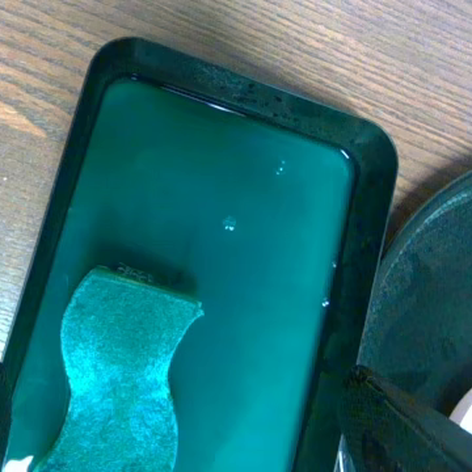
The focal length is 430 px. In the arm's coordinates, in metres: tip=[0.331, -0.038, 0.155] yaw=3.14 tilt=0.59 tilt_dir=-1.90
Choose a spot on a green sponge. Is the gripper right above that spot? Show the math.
Green sponge: at (127, 319)
Spot straight below the gripper: (120, 324)
Offset right in the image ≈ 0.004 m
Offset up in the image ≈ 0.003 m
Image right, in the arm's axes = (cos(yaw), sin(yaw)) = (cos(3.14), sin(3.14)) = (-1.000, 0.002)
Image up, in the arm's axes = (-sin(yaw), cos(yaw)) = (-0.002, -1.000)
Move = offset right · image right + offset up · image up = 0.004 · (-1.000, 0.002) + 0.003 · (-0.002, -1.000) = (-0.004, -0.003) m
Goal = tip + move = (0.331, -0.038) + (-0.004, -0.003) = (0.327, -0.041) m
Distance to move = √((-0.004)² + (-0.003)²) = 0.005 m
Lined up (within 0.02 m)? 0.005 < 0.02, so yes
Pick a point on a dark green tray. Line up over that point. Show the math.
Dark green tray: at (122, 231)
Spot straight below the gripper: (120, 324)
Offset right in the image ≈ 0.002 m
Offset up in the image ≈ 0.053 m
Image right, in the arm's axes = (cos(yaw), sin(yaw)) = (cos(3.14), sin(3.14)) = (-1.000, 0.002)
Image up, in the arm's axes = (-sin(yaw), cos(yaw)) = (-0.002, -1.000)
Move = offset right · image right + offset up · image up = 0.002 · (-1.000, 0.002) + 0.053 · (-0.002, -1.000) = (-0.002, -0.053) m
Goal = tip + move = (0.331, -0.038) + (-0.002, -0.053) = (0.329, -0.091) m
Distance to move = √((-0.002)² + (-0.053)²) = 0.053 m
Already lined up (within 0.02 m)? 0.053 ≥ 0.02, so no
